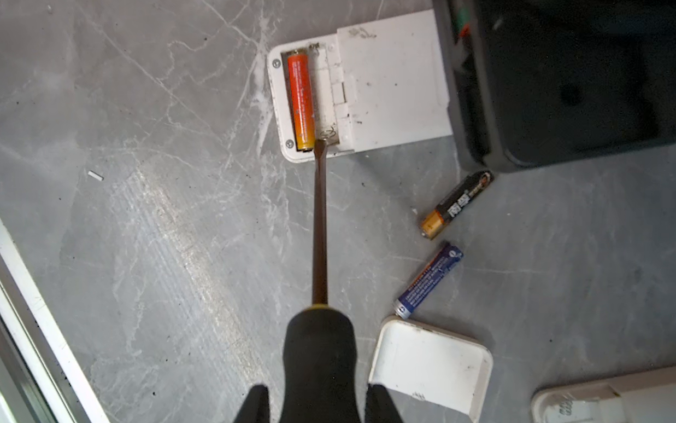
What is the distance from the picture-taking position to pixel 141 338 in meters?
0.201

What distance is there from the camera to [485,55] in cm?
8.3

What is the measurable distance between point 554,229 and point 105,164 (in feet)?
0.791

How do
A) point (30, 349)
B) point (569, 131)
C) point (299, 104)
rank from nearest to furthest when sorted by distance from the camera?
point (569, 131), point (299, 104), point (30, 349)

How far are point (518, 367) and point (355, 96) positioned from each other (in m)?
0.153

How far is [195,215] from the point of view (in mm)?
197

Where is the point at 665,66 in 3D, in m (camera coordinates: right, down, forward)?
(0.069, -0.029, 0.081)

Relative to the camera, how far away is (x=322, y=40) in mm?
184

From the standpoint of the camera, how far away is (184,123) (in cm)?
19.5

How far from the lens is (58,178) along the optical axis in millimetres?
198

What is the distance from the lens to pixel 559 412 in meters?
0.188

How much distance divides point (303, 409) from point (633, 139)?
89 mm

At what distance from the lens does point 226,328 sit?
0.200 metres

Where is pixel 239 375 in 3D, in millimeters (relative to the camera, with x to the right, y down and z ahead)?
(-54, 83, 201)

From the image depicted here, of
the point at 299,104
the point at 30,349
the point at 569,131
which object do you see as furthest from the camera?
the point at 30,349

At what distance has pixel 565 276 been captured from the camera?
0.640 feet

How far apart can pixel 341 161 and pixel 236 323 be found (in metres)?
0.100

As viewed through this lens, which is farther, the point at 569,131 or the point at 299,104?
the point at 299,104

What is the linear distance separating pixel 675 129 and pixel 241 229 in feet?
0.562

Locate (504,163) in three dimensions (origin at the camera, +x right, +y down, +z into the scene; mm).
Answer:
(38, -10, 87)

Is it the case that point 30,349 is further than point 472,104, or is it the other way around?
point 30,349

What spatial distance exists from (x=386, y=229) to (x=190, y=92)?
126 millimetres
